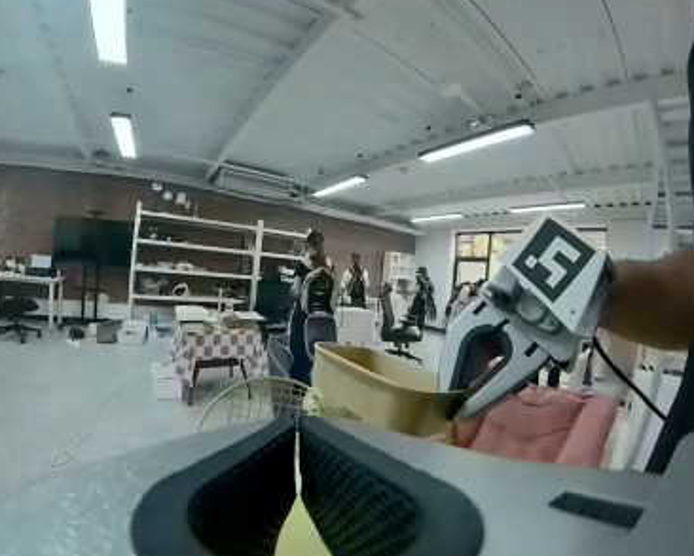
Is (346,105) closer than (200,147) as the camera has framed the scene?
Yes

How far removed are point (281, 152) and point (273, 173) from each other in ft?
3.04

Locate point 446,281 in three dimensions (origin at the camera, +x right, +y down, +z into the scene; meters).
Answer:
(1.886, 0.072, 5.404)

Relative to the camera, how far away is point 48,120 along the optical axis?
7.067 feet

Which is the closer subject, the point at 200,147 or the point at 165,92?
the point at 165,92

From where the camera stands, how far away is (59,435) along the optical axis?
113.2 centimetres

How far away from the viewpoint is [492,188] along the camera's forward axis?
4659 mm

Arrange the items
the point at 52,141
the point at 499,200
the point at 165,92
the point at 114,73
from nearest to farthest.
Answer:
the point at 114,73 → the point at 165,92 → the point at 52,141 → the point at 499,200

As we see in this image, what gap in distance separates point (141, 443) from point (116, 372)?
130.5cm

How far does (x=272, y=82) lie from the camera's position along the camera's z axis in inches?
84.88

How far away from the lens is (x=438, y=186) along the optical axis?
5.00 m

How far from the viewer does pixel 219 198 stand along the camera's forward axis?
15.004 feet

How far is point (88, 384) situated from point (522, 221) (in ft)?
22.79

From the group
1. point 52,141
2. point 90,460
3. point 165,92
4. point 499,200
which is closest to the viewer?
point 90,460

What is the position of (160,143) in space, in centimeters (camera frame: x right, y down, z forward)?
(-265.3, -200.3, 336.1)

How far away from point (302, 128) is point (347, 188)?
6.480ft

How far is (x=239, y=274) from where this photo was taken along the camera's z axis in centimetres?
494.6

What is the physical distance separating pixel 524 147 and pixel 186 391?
14.823ft

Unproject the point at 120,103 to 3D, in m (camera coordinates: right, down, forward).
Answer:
(-2.439, -1.993, 2.254)

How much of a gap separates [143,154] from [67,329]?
303.3 centimetres

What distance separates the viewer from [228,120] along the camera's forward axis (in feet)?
9.63

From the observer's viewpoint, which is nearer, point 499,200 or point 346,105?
point 346,105

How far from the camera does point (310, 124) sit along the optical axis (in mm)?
3139
